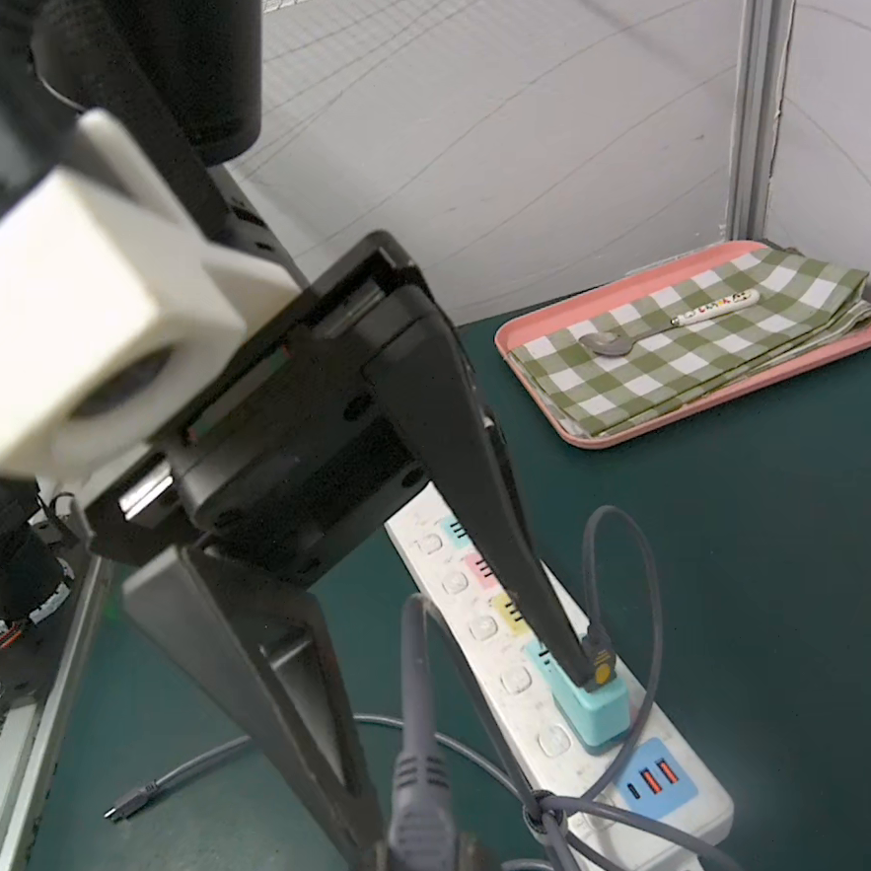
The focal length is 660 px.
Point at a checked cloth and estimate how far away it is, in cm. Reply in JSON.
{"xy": [603, 393], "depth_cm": 61.9}
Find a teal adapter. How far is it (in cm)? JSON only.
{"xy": [597, 709], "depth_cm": 33.6}
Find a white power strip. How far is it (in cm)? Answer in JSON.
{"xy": [669, 787], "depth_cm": 34.1}
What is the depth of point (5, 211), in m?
0.066
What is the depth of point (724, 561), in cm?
47.5
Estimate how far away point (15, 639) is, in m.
0.533
